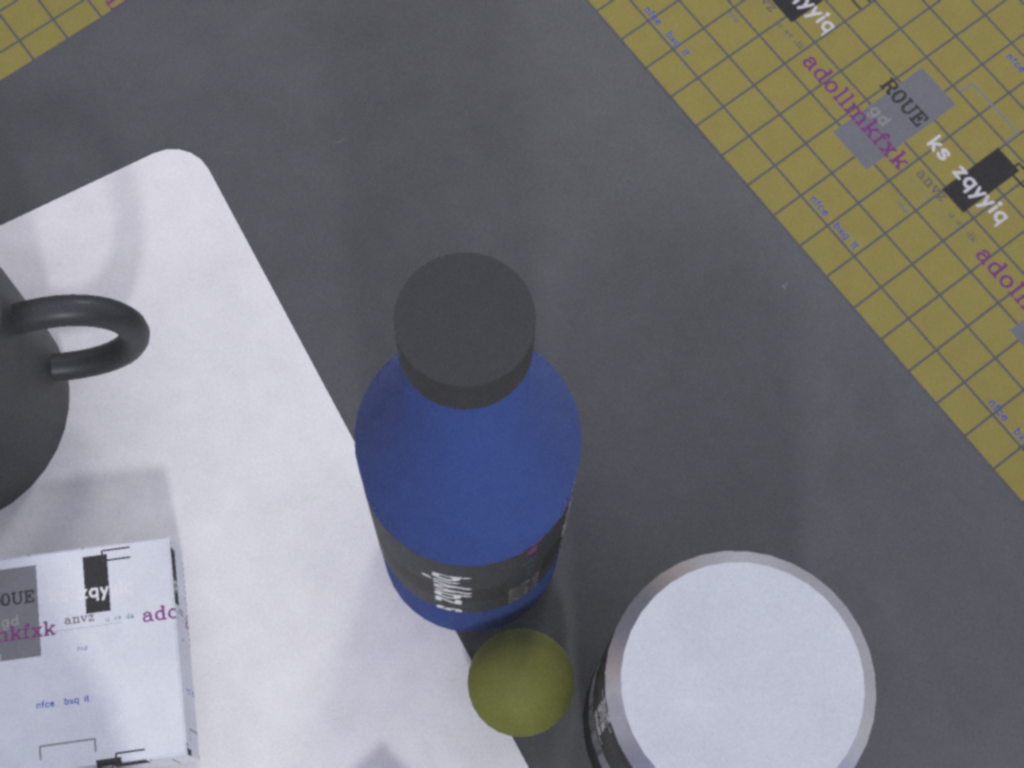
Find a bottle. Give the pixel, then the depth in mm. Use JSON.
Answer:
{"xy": [468, 447], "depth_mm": 391}

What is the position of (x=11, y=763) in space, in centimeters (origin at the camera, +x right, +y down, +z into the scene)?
(-15.7, 11.9, 52.2)

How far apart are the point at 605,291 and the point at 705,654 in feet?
0.60

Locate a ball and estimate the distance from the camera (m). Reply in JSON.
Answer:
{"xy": [520, 682], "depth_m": 0.524}

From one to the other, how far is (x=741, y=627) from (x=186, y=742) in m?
0.19

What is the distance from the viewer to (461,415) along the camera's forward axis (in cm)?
36.9

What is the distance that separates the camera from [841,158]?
1.60 meters

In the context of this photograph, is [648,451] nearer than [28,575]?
No

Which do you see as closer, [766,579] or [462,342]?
[462,342]

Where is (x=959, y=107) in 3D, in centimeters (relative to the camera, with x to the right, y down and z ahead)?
(43.5, -26.9, 162.3)

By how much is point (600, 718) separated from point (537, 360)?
0.377 feet

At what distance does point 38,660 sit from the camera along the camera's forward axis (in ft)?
1.75

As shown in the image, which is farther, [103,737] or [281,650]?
[281,650]

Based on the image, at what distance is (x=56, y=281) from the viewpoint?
1.961ft

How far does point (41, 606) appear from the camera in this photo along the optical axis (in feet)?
1.76

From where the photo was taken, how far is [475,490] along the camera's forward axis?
410 mm

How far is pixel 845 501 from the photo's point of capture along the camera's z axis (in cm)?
57.9

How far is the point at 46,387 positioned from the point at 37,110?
12.3 centimetres

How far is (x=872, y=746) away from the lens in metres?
0.56
